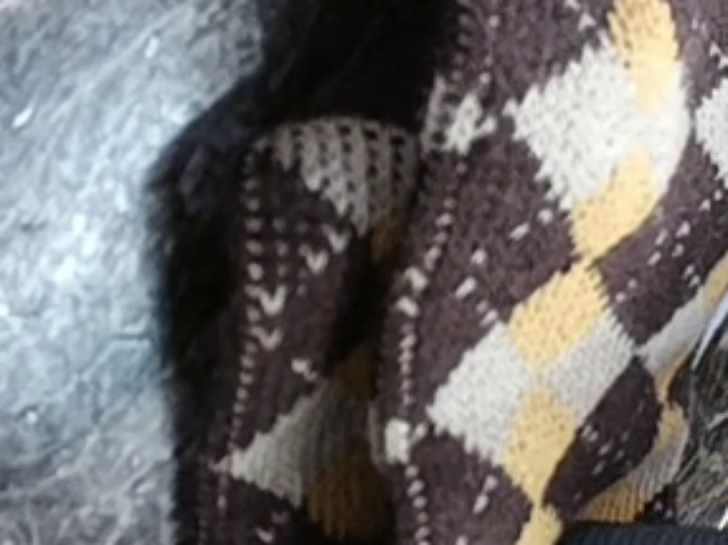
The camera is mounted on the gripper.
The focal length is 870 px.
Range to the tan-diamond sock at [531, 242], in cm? 7.6 cm or so.
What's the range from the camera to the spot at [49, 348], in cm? That's 6.9 cm.
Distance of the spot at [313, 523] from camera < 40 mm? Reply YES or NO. NO.
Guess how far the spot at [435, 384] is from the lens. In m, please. I'd estimate 0.074 m.
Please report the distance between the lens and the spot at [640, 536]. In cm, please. Approximately 10.5 cm.
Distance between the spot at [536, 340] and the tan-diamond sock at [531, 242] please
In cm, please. They're about 1.2 cm apart.
